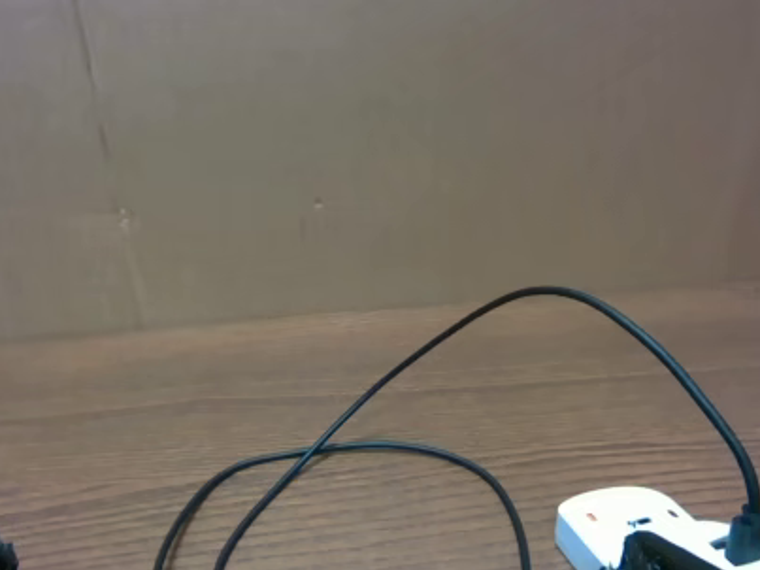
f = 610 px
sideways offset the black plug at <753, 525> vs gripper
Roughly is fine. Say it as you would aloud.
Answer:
Right seven inches
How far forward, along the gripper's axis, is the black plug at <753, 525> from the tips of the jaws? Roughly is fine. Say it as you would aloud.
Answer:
Four inches
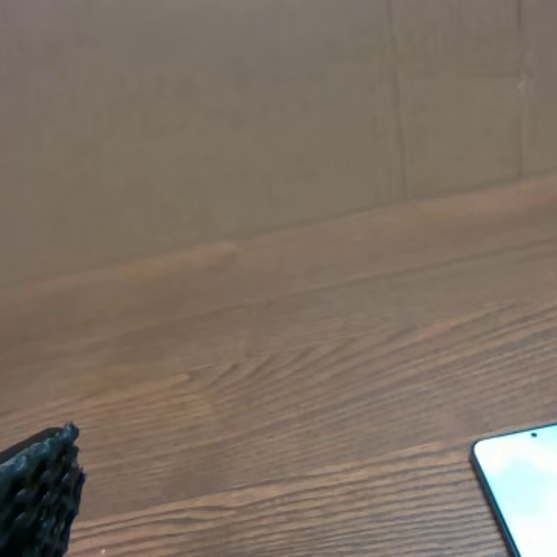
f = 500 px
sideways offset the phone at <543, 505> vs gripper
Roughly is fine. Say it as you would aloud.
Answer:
Right four inches
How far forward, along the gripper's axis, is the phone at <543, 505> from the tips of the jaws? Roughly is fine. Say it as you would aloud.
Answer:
Four inches
